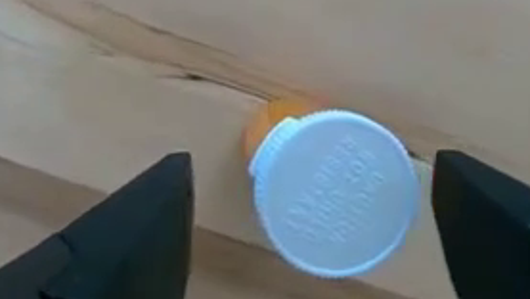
Hey, how wide's the white cap? (in inches) Round it.
1 inch
Work out how far the white cap is from the camera's viewpoint. (in inches) Round it.
4 inches
